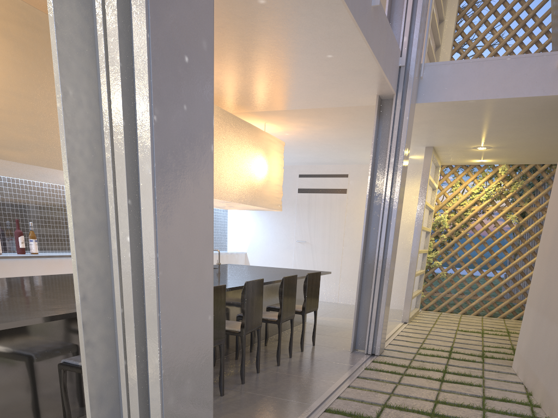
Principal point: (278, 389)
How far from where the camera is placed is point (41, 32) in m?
1.31

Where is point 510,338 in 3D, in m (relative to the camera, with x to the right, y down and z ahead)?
(1.60, -0.35, 3.09)

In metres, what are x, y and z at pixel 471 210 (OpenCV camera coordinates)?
(1.67, -1.55, 3.88)

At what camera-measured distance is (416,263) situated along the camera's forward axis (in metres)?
3.34

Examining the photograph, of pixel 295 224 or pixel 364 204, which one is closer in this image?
pixel 364 204

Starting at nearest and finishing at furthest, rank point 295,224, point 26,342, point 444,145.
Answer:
point 26,342 → point 444,145 → point 295,224

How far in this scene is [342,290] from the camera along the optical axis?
4334 millimetres

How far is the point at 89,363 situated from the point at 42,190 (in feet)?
8.10

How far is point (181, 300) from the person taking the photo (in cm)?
68

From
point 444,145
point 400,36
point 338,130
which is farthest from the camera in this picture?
point 444,145

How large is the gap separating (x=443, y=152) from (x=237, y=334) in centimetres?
251

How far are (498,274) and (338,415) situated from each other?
10.1 feet

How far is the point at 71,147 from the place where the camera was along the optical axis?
0.63 m

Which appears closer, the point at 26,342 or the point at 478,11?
the point at 26,342

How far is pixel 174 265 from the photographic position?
653mm

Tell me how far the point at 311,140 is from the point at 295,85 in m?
1.15

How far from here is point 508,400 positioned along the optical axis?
5.96ft

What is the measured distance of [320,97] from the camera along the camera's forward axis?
2148mm

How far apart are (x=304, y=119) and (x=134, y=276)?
239 centimetres

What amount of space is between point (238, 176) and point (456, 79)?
1.14 m

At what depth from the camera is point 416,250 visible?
3.32 meters

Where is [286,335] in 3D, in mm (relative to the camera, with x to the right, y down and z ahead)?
(46, -336, 2810)

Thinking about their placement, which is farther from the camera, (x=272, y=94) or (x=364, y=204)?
(x=364, y=204)
